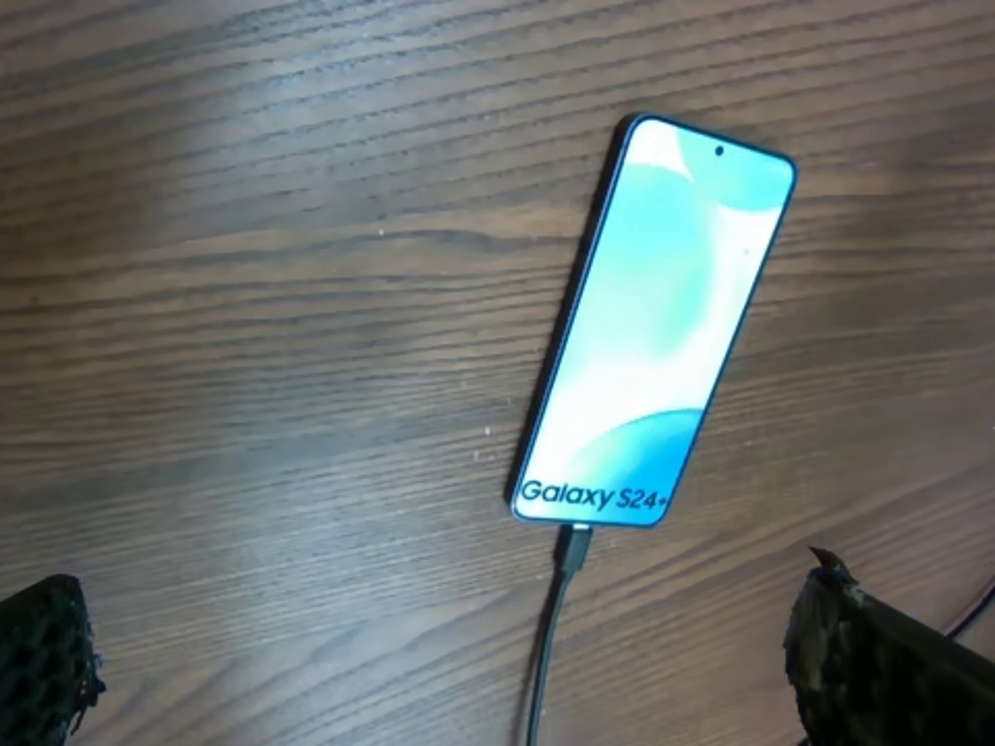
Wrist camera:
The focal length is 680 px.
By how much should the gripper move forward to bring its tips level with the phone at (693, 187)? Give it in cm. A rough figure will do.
I'd say 17 cm.
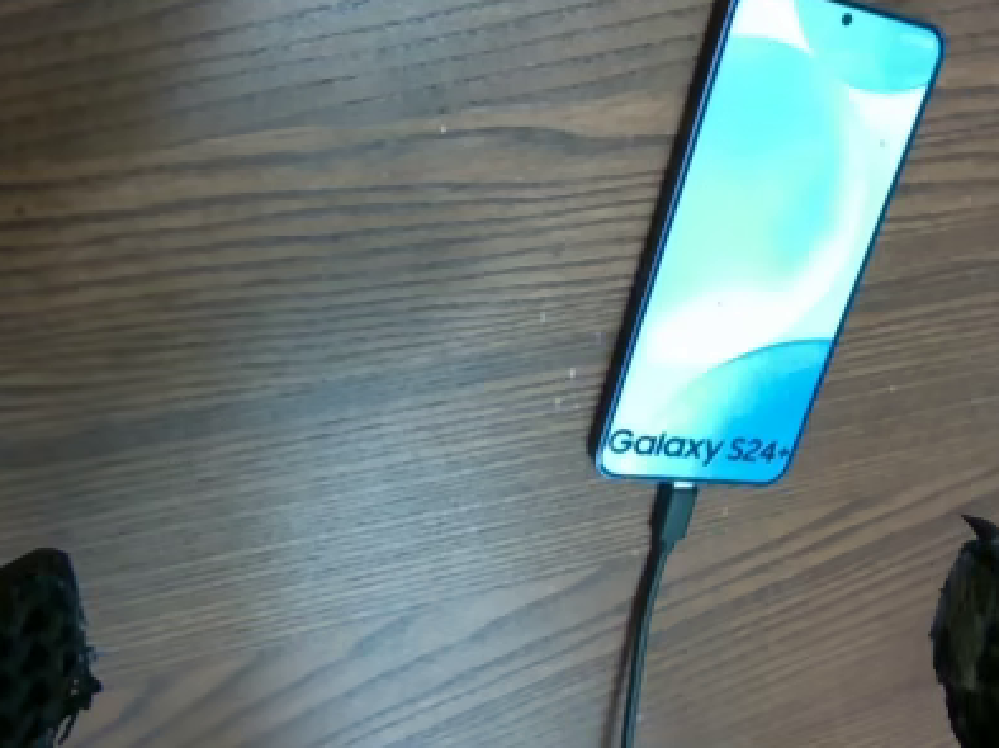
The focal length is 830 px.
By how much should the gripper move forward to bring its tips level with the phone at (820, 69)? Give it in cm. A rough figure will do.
I'd say 17 cm.
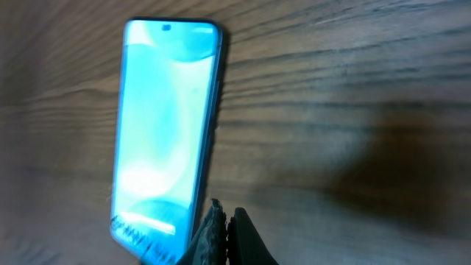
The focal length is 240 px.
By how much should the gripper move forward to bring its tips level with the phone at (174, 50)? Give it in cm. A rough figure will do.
I'd say 7 cm.
